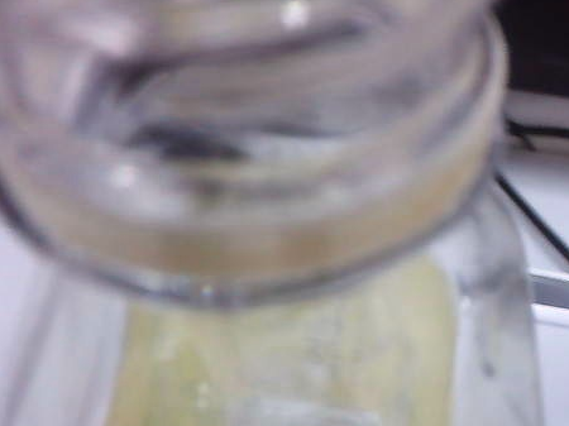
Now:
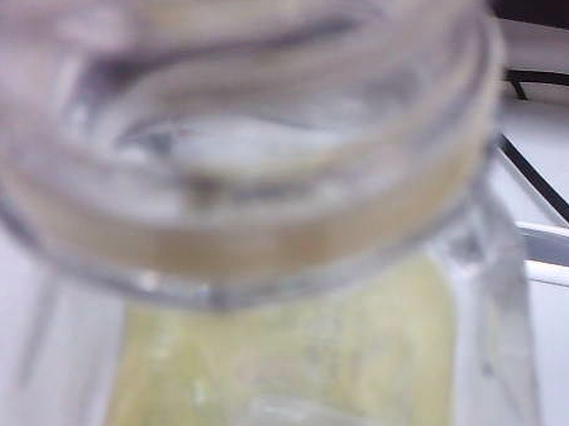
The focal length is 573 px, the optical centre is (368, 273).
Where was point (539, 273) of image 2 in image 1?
[546, 316]
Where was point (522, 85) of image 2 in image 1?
[526, 136]
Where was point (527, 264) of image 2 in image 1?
[534, 307]
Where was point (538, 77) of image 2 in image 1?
[540, 131]
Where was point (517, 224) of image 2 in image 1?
[528, 270]
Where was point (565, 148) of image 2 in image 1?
out of view
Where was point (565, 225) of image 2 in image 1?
out of view
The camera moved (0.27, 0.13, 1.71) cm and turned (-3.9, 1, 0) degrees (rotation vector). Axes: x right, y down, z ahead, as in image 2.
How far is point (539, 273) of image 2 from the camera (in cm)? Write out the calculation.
In image 1: (546, 316)
Lens distortion: small
With the camera's turn undone = (546, 316) rotated by (3.9, -1, 0) degrees = (535, 277)
Disparity in x = 535 - 539 = -4 px, too small to triangulate
Depth by eye ≈ 24.4 cm
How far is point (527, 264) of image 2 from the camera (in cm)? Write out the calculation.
In image 1: (534, 307)
Lens distortion: small
With the camera's turn undone = (534, 307) rotated by (3.9, -1, 0) degrees = (523, 268)
Disparity in x = 523 - 527 = -4 px, too small to triangulate
Depth by eye ≈ 24.4 cm
